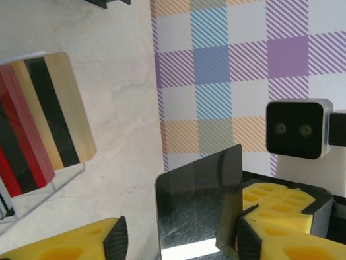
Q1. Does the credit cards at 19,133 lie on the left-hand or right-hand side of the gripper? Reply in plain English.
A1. Left, that's it.

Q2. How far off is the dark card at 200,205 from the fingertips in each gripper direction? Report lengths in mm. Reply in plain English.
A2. 7 mm right, 3 mm up and 10 mm forward to reach the dark card at 200,205.

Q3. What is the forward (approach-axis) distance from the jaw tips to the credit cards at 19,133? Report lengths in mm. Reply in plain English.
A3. Roughly 84 mm.

